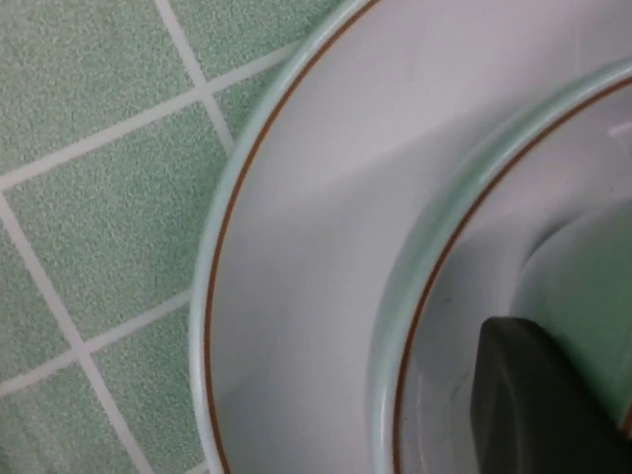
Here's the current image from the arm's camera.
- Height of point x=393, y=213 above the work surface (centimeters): 0.0
